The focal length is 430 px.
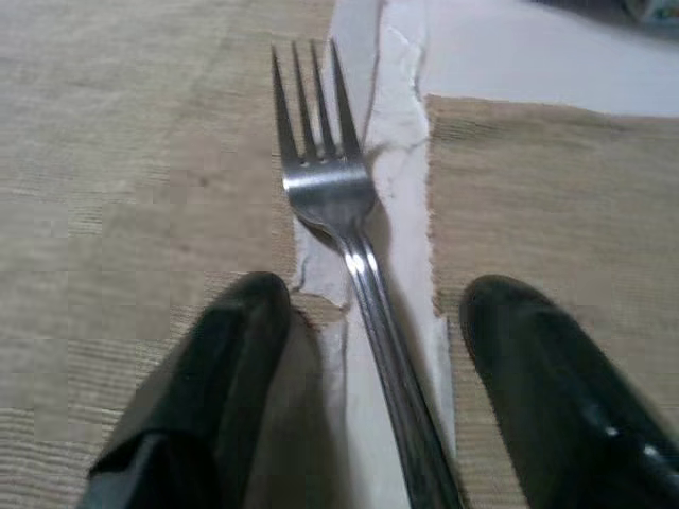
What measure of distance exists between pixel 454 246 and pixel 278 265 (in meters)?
0.045

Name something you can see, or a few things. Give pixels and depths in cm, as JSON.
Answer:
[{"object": "silver fork", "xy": [341, 211], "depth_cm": 11.3}, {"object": "white paper napkin", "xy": [399, 97], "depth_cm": 14.7}]

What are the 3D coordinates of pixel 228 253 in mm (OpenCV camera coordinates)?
(-28, 0, 106)

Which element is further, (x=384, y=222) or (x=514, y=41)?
(x=514, y=41)

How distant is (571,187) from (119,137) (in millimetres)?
137

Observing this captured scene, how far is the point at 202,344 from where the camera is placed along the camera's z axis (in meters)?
0.075

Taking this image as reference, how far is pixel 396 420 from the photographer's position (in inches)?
3.44

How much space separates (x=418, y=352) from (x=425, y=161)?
59 mm

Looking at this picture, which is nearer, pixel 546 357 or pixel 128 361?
pixel 546 357

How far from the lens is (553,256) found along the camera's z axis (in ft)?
0.356

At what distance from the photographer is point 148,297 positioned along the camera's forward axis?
0.099 m

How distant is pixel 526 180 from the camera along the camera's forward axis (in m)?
0.124

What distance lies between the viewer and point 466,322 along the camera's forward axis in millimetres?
97

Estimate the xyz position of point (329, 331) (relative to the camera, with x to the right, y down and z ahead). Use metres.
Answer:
(-0.003, 0.019, 0.105)

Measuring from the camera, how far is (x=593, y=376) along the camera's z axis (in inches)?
2.46

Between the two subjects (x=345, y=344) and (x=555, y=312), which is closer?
(x=555, y=312)

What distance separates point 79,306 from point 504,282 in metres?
0.097

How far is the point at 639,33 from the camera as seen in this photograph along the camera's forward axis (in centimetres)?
18.0
